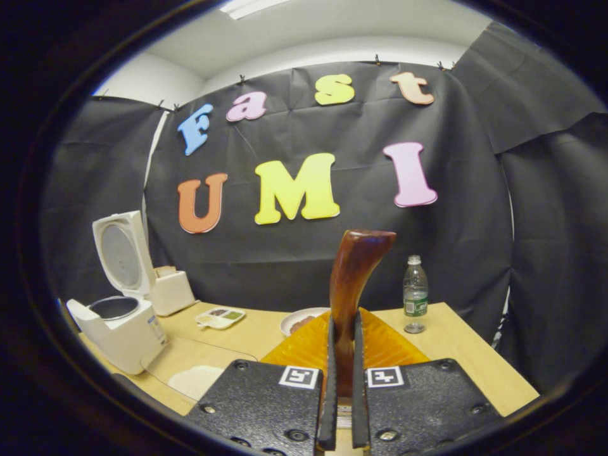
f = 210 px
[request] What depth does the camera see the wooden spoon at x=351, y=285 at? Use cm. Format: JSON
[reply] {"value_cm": 11.2}
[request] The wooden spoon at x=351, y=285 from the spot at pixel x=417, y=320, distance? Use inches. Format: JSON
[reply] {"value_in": 17.4}
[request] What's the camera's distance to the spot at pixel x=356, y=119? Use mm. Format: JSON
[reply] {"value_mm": 783}
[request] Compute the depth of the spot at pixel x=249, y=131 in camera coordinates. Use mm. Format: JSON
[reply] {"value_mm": 896}
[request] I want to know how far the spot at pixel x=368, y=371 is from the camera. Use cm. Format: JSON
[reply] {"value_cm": 5.9}
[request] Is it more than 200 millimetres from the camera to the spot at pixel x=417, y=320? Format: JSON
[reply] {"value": true}
